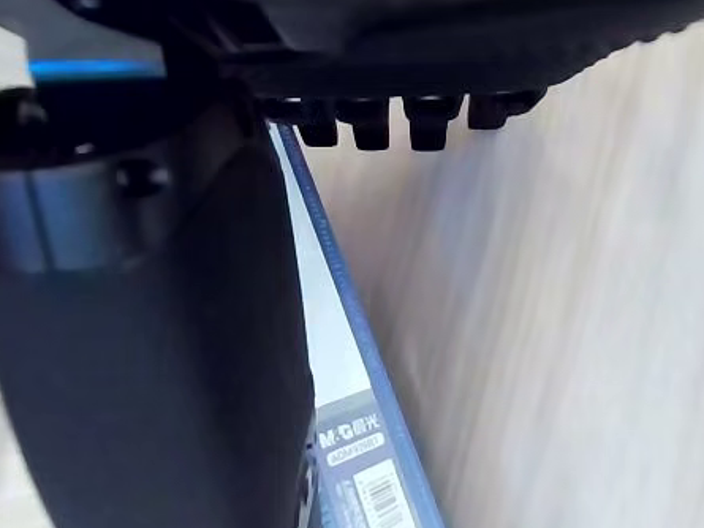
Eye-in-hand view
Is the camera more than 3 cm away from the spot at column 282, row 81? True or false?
true
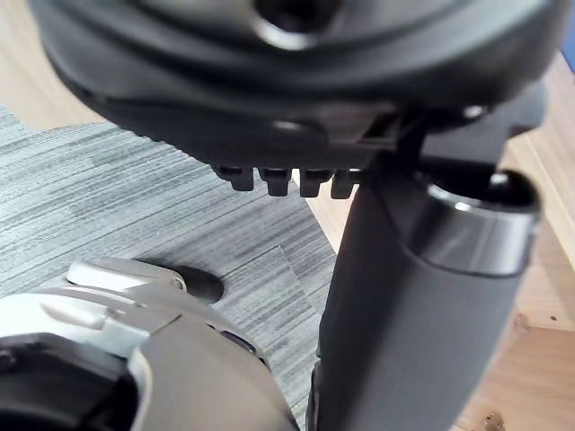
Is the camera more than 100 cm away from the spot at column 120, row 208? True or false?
false
